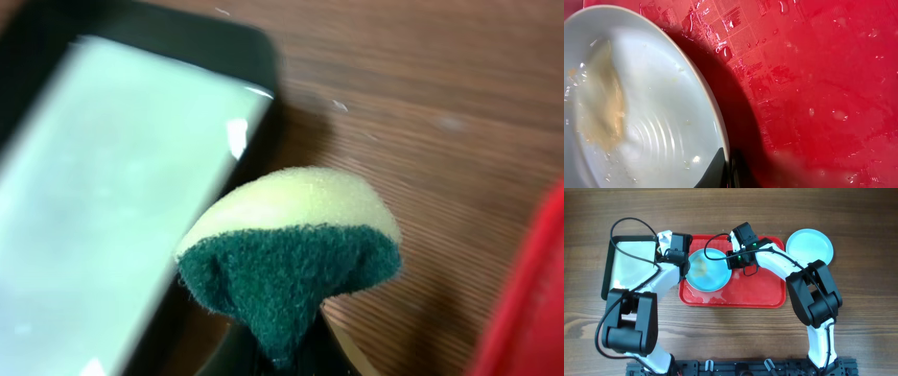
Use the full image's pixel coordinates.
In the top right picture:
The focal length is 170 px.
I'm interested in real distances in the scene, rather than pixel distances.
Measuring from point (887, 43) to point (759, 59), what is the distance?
0.05m

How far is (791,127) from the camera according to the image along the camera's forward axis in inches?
3.25

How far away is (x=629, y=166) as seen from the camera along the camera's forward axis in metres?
0.13

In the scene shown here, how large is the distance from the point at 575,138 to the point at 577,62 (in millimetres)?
69

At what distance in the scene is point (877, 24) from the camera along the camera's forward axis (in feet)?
0.21

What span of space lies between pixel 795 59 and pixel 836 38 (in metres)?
0.02

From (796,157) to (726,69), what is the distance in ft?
0.19

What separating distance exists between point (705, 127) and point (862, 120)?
76 millimetres

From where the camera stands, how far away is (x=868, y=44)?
2.62 inches

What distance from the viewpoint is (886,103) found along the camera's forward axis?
67mm

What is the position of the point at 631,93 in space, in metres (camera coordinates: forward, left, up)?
(0.122, 0.070, 0.000)

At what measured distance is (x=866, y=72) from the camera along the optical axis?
0.07 m

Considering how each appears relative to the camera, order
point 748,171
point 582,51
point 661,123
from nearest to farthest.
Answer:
point 748,171
point 661,123
point 582,51

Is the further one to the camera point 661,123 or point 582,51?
point 582,51

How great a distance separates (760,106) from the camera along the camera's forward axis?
88 mm

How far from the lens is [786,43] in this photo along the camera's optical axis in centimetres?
8.0

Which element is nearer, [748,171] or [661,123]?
[748,171]

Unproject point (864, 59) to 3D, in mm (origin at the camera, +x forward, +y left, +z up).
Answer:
(68, -55, 14)

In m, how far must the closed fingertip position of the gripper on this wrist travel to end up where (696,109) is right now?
0.03

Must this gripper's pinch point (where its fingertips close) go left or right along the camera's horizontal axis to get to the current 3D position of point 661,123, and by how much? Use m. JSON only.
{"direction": "left", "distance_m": 0.045}

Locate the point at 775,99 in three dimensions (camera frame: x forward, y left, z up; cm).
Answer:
(8.5, -2.3, -0.3)

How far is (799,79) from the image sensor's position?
0.08 metres

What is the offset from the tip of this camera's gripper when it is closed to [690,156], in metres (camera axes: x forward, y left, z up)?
(0.012, 0.024, -0.005)

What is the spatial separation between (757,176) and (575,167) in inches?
6.61

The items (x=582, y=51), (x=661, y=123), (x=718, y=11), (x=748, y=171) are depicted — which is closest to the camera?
(x=748, y=171)

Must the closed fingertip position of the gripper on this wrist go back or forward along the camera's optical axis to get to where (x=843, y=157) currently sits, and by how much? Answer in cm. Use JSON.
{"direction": "back", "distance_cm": 2.0}

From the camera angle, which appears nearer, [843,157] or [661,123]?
[843,157]
